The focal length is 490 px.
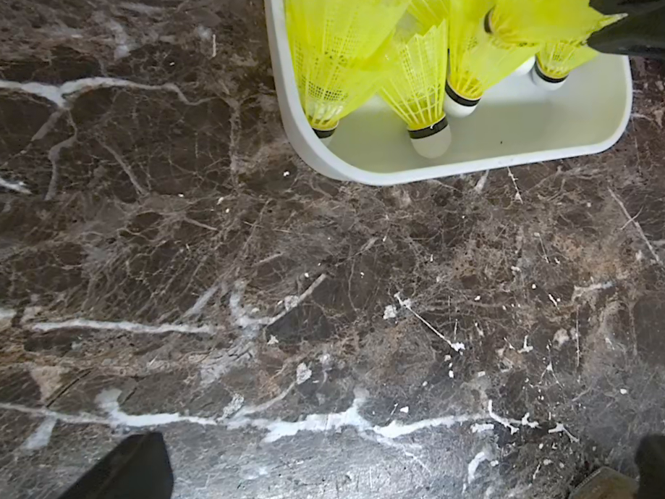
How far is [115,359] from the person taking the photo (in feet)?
0.885

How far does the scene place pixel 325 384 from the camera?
0.995 ft

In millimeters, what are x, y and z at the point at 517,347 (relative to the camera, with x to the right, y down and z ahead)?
(136, 65, 347)

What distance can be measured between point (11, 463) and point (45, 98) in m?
0.160

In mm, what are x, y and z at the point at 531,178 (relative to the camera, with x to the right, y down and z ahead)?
(154, -51, 353)

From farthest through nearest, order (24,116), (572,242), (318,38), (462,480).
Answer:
1. (572,242)
2. (462,480)
3. (24,116)
4. (318,38)

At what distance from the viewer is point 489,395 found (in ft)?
1.116

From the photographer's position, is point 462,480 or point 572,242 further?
point 572,242

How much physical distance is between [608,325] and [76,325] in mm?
365

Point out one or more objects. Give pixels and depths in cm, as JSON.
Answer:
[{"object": "tabletop", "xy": [13, 198], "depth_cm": 25.5}]

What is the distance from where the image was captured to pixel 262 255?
0.956 ft

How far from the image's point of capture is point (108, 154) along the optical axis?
0.874 ft

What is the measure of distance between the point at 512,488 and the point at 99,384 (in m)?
0.268

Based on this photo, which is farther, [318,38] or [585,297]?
[585,297]

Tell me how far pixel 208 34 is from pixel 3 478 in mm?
225

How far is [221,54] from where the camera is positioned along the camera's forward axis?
283 mm

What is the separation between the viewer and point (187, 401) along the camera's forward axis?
28.0 cm

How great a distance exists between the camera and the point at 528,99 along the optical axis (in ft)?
1.149
